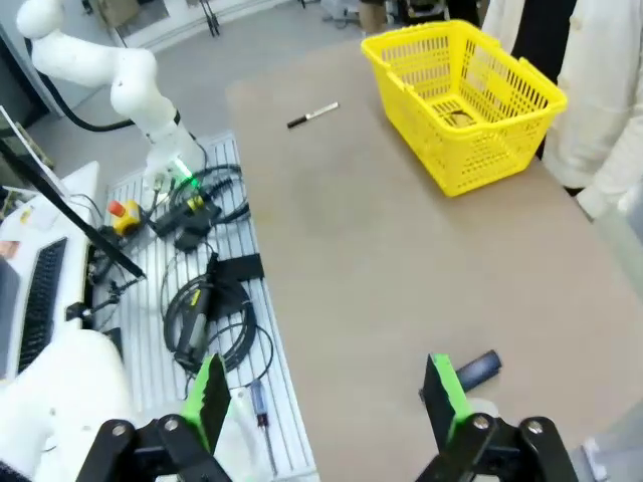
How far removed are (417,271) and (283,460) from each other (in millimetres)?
414

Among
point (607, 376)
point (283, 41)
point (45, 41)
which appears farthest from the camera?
point (283, 41)

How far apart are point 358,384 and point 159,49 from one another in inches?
175.69

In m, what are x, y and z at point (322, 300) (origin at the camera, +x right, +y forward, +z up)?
(0.000, 0.583, -0.082)

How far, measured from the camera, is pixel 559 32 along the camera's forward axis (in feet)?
1.629

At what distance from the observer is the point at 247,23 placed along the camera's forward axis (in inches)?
135.69

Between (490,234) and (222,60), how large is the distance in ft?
10.572

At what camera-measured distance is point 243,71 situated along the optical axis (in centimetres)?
278.6

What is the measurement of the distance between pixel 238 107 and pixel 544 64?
0.771 meters

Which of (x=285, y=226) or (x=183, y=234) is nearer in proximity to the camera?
(x=285, y=226)

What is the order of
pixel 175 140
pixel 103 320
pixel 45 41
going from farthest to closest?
pixel 175 140, pixel 103 320, pixel 45 41

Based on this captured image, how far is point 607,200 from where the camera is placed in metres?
0.575

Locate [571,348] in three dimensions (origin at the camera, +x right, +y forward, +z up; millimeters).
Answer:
(381, 451, -152)

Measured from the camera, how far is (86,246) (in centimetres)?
93.0

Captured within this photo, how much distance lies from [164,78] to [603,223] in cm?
376.6

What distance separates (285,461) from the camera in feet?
1.916

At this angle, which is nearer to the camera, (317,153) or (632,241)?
(317,153)

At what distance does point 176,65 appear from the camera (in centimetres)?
322.1

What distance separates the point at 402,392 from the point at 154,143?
0.879 meters

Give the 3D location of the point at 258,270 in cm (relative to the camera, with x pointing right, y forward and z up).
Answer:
(-14.0, 80.1, -4.6)

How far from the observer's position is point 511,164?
0.586 metres

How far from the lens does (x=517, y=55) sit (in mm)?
637

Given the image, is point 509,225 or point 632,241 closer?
point 509,225
